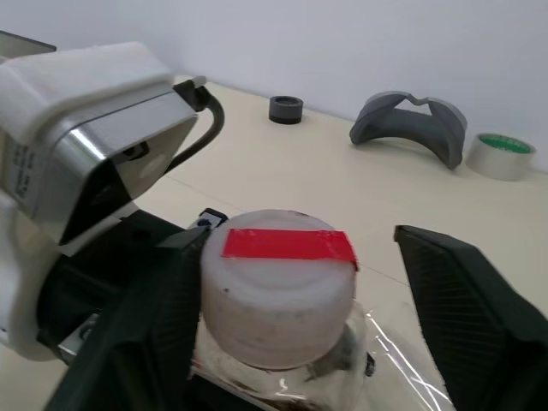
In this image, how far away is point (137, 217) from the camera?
134 mm

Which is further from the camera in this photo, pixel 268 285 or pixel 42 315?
pixel 42 315

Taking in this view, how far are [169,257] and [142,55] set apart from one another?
0.062 metres

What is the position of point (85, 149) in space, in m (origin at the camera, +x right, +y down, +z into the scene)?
(-0.042, -0.013, 0.076)

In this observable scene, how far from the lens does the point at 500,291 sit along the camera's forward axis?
6.5 centimetres

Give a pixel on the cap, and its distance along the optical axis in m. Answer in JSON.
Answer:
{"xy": [278, 287], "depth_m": 0.080}

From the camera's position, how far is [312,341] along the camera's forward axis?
0.089 m

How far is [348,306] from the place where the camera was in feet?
0.293

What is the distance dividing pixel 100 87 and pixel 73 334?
0.257 feet

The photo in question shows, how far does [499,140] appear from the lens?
53.0 cm

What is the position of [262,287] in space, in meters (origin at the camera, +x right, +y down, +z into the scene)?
(-0.002, 0.020, 0.081)

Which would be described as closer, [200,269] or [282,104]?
[200,269]

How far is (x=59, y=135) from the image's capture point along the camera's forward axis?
7.4cm

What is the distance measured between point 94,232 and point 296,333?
0.258 feet

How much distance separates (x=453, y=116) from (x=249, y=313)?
0.504m

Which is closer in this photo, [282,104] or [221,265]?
[221,265]

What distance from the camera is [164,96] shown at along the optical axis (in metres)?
0.098

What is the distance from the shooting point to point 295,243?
0.295 ft
